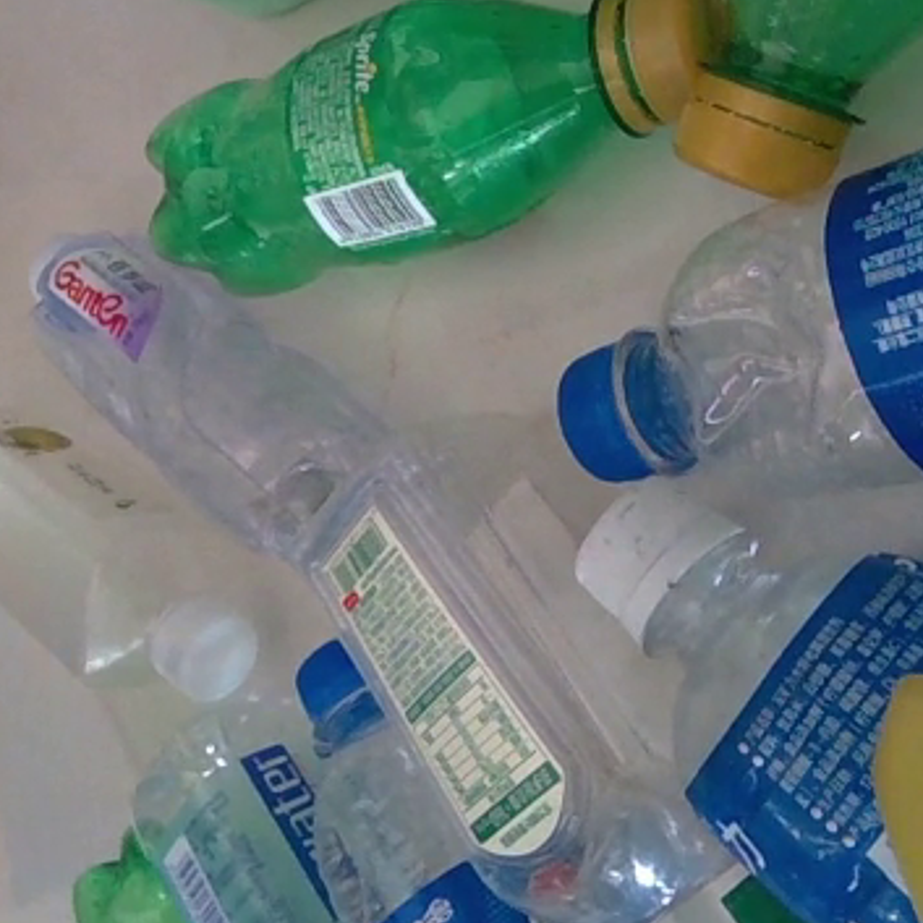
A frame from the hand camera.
**Question:** If the yellow cap at (743, 134) had been mistakenly moved to exactly where the green Sprite bottle at (430, 121) is, which way would it need to go back in the image, left or right?
**Answer:** right

**Question:** Turned a quarter turn counterclockwise, would the green Sprite bottle at (430, 121) sit above the yellow cap at (743, 134) in the picture?
**Answer:** no

